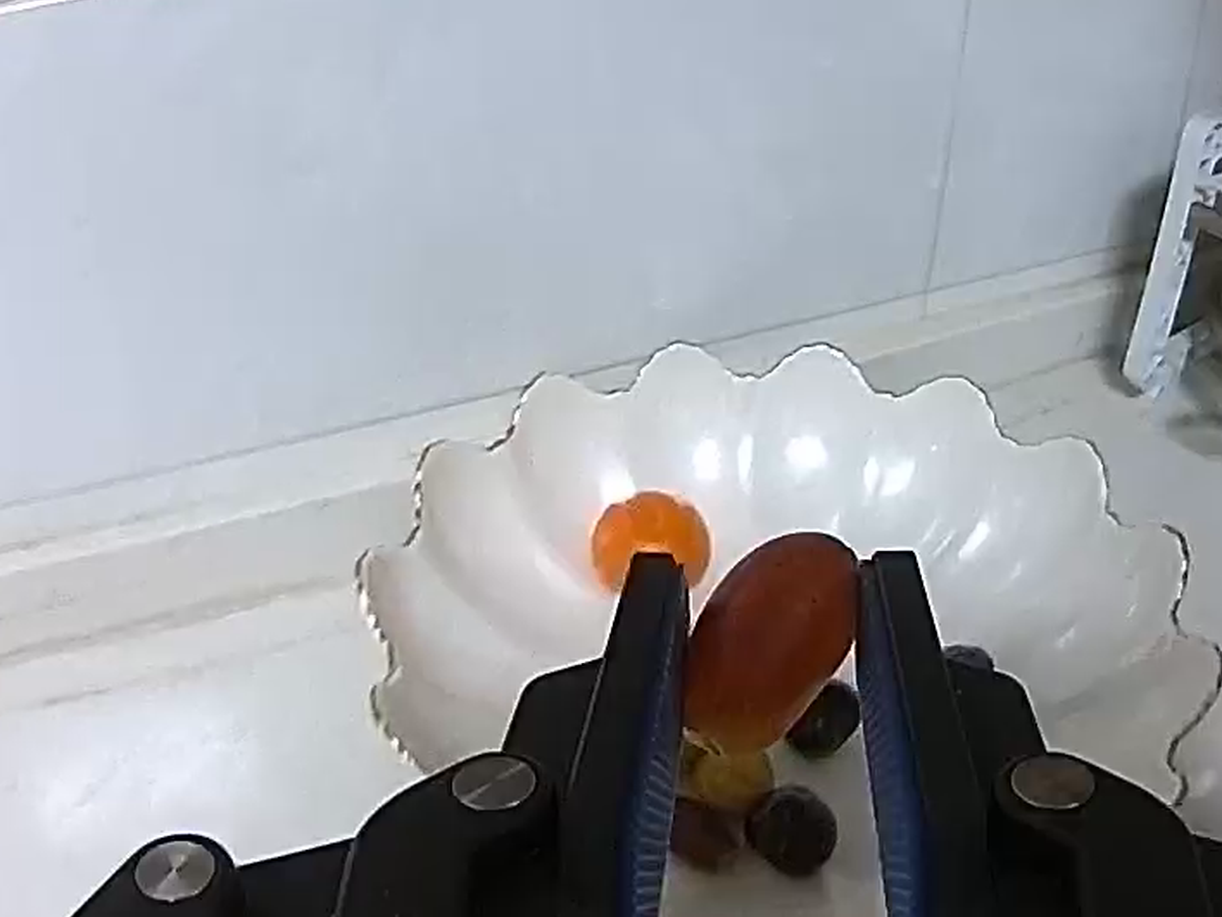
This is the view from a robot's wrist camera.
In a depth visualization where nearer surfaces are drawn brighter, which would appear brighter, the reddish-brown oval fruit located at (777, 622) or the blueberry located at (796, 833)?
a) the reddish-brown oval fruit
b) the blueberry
a
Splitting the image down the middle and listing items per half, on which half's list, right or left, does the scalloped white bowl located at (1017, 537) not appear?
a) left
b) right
a
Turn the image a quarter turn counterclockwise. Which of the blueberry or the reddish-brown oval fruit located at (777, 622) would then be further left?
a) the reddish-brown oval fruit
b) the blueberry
a
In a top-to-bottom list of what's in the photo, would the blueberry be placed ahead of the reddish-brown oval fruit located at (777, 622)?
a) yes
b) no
b
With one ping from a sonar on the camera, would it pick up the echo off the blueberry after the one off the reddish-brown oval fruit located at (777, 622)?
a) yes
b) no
a
